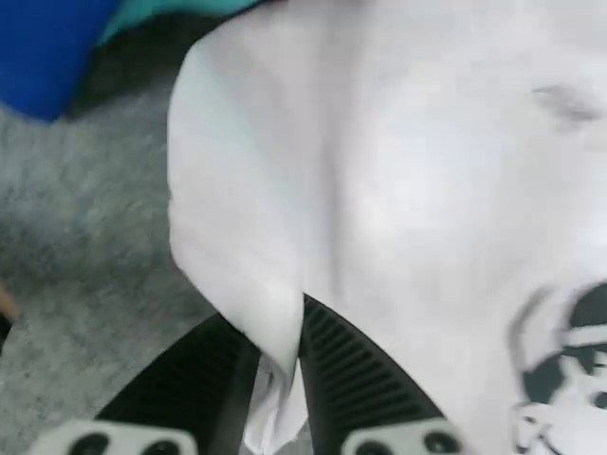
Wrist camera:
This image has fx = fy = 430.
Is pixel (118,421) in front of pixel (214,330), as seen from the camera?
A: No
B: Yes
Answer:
B
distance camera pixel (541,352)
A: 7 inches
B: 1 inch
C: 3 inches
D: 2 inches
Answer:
A
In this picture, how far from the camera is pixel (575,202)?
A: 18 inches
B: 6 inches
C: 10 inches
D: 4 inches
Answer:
B
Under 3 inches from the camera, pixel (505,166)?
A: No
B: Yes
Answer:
A
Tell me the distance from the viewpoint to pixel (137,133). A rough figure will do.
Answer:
6 inches
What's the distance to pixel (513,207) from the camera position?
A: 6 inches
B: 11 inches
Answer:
A
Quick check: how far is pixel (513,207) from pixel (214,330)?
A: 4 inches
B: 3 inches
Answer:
A
